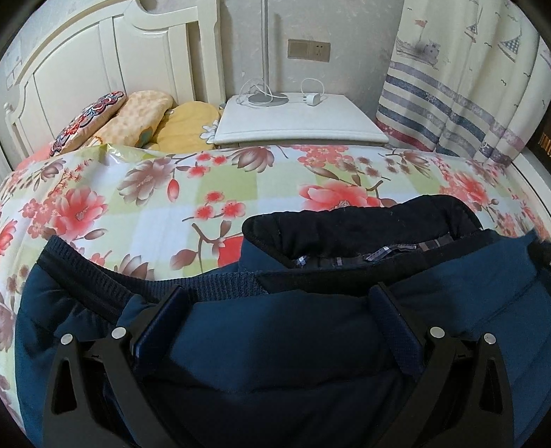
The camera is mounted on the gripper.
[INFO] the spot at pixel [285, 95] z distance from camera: 76.5 centimeters
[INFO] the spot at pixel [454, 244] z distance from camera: 11.5 centimeters
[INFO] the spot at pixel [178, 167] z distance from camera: 22.4 centimeters
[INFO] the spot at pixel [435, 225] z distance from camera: 14.8 centimeters
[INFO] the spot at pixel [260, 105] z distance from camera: 69.9 centimeters
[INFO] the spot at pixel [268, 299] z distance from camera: 10.2 centimeters
